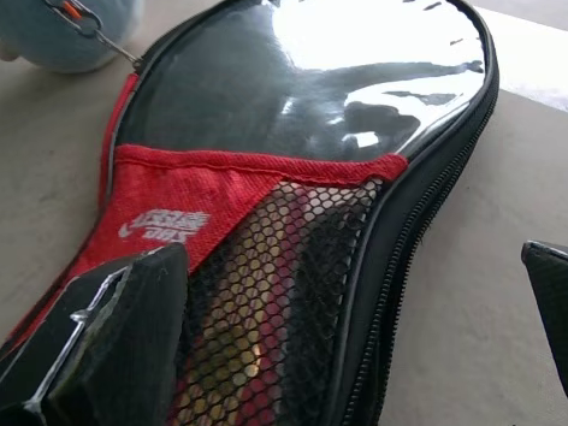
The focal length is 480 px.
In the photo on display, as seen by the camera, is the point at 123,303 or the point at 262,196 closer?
the point at 123,303

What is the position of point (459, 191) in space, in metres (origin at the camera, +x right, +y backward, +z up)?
(0.061, -0.164, 0.007)

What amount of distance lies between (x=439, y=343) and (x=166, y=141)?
0.428ft

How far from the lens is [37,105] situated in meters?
0.253

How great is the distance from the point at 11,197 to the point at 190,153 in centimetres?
9.0

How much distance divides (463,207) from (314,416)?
0.285 ft

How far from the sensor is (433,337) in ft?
0.445

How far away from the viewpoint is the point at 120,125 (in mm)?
209

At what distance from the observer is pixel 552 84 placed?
19.4 centimetres

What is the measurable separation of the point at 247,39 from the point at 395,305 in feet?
0.516

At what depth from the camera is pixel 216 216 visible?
0.161m

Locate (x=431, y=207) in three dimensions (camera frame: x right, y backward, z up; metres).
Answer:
(0.051, -0.163, 0.002)

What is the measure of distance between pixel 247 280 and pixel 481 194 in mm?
86

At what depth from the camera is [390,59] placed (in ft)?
0.664

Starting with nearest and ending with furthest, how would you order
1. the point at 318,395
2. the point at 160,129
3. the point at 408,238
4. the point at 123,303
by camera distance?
the point at 123,303 → the point at 318,395 → the point at 408,238 → the point at 160,129

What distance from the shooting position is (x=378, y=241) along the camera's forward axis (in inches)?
5.77

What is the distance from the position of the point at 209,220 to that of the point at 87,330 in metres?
0.096

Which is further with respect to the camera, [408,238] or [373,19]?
[373,19]

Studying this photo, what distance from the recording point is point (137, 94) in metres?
0.222

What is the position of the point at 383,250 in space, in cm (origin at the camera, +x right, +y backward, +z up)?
(3.1, -14.7, -1.2)

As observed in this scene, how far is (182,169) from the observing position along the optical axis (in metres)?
0.182

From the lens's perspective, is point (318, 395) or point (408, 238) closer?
point (318, 395)

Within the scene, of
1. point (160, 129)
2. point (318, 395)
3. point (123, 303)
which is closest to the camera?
point (123, 303)
